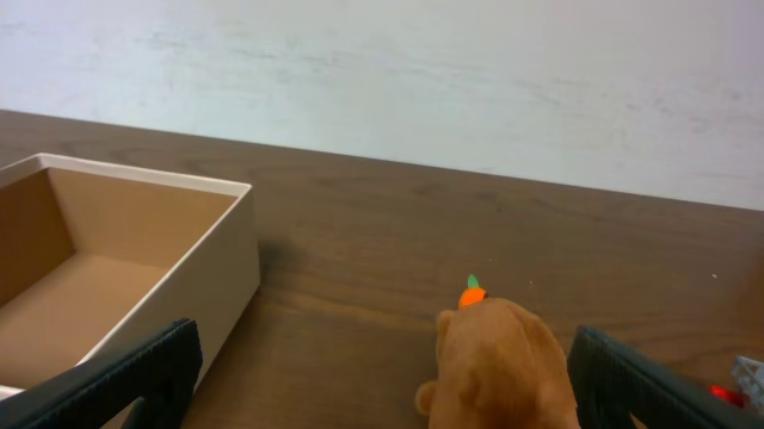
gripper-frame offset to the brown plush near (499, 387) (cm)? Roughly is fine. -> Go 6 cm right, 8 cm down and 6 cm forward.
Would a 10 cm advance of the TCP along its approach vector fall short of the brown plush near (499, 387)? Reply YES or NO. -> NO
